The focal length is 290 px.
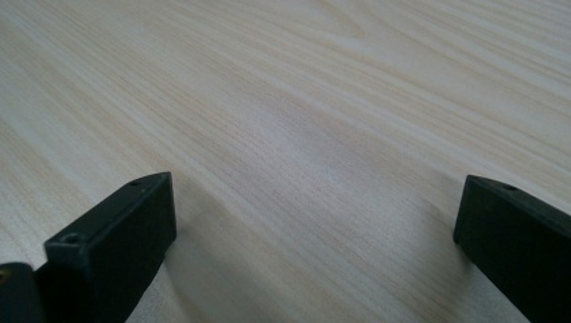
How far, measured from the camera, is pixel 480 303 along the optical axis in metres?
0.09

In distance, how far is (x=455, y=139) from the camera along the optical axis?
11.5 centimetres

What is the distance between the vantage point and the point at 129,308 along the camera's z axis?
6.4 centimetres

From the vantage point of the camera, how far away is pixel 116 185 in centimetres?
10.7

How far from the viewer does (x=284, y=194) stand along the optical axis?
0.10m

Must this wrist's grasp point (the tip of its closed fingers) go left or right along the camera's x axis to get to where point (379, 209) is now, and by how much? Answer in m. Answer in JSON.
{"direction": "right", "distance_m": 0.024}

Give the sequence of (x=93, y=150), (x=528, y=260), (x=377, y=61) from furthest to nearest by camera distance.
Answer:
(x=377, y=61) > (x=93, y=150) > (x=528, y=260)

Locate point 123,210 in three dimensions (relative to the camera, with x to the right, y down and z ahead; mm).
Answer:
(-34, 10, 61)

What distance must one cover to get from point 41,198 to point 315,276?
10.1 centimetres

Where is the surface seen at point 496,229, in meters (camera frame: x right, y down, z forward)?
(0.052, 0.016, 0.071)

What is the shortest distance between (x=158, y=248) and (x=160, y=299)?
27mm

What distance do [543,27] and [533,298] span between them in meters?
0.15

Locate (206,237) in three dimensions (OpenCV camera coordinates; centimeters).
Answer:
(-2.6, 2.5, 9.9)

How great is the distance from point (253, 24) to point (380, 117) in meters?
0.08

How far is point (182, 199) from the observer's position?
10.5cm

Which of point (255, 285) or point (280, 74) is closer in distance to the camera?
point (255, 285)

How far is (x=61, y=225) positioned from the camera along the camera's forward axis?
10.1 centimetres

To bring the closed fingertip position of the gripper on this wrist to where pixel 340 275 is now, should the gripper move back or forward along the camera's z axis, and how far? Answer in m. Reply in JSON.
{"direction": "back", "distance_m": 0.019}

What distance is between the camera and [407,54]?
136 millimetres

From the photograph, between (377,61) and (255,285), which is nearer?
(255,285)

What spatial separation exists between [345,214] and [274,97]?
0.06 metres

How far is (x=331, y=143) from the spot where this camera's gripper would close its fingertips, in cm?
1.9

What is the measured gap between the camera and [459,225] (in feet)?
0.29

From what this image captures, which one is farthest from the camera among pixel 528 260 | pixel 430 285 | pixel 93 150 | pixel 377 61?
pixel 377 61

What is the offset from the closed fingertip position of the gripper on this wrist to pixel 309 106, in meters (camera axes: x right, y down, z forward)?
(0.001, -0.031, 0.010)

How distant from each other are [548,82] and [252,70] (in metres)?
0.13

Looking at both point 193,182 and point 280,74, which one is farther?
point 280,74
